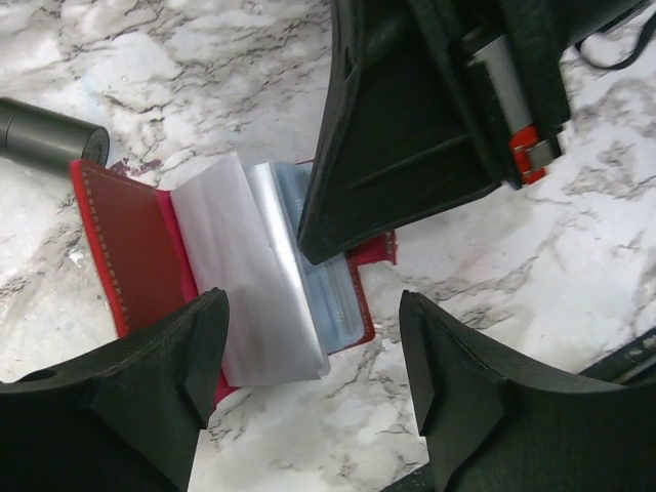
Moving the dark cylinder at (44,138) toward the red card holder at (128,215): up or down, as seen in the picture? down
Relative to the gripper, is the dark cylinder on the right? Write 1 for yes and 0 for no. 0
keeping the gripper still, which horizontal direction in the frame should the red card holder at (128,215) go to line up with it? right
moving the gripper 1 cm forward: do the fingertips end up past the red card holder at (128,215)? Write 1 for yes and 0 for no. 0
